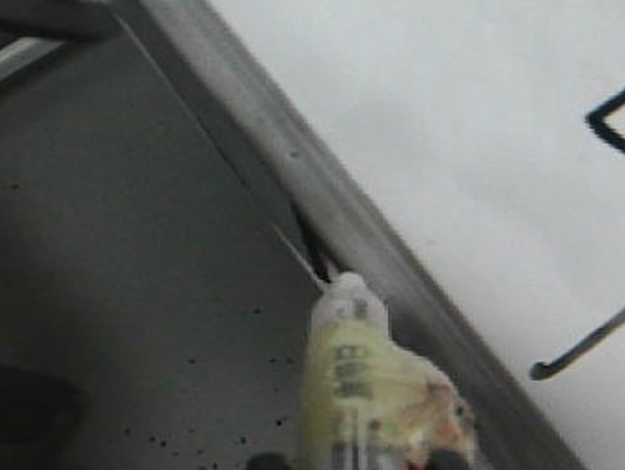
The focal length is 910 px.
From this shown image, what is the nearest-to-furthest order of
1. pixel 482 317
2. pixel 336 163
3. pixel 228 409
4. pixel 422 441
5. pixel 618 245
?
pixel 422 441 < pixel 618 245 < pixel 482 317 < pixel 336 163 < pixel 228 409

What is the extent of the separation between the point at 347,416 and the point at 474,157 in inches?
5.11

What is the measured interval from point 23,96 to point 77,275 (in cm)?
28.7

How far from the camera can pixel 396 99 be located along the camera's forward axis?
0.818ft

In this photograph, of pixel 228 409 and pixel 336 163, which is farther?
pixel 228 409

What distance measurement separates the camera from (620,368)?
0.714 feet

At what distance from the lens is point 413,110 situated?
246 mm

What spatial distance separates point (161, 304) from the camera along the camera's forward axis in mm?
1242

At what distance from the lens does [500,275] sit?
0.235 metres

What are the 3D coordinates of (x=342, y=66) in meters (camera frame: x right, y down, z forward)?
(0.009, -0.047, 0.259)

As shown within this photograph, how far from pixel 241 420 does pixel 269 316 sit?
0.466 ft

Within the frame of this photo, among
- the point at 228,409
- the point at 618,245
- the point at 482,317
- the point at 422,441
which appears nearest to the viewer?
the point at 422,441

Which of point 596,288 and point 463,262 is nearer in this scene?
point 596,288

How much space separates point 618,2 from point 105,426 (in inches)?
42.50

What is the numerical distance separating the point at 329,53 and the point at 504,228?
0.073m

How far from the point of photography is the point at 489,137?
0.233 meters

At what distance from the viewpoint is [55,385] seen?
6.19 inches

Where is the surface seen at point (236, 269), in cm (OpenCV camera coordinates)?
(-10.3, 4.7, 124.5)

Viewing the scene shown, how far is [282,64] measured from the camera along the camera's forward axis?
273 millimetres

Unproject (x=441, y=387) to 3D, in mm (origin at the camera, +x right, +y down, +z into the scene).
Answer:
(19, 23, 134)

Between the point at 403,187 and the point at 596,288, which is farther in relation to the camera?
the point at 403,187

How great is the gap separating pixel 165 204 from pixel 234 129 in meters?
1.014

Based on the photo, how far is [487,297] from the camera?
238mm
